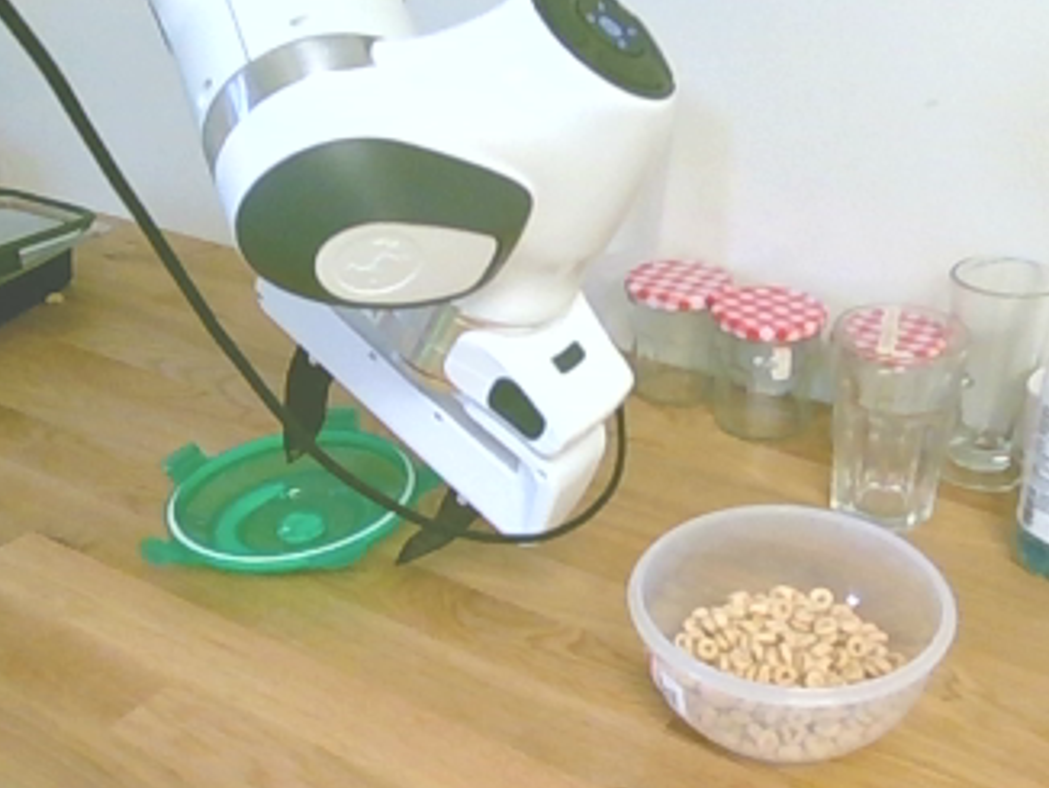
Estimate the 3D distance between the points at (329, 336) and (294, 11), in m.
0.205
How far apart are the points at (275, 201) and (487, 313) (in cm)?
12.4
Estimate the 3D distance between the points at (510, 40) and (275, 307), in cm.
24.6
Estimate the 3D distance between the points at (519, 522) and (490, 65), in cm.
24.1
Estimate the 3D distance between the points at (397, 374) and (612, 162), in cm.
18.8
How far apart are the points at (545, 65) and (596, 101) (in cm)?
2.2
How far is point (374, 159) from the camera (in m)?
0.430
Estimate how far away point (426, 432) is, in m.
0.624
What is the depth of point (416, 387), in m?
0.612
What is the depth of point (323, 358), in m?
0.641
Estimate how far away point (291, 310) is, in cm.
63.6
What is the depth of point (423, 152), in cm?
44.0
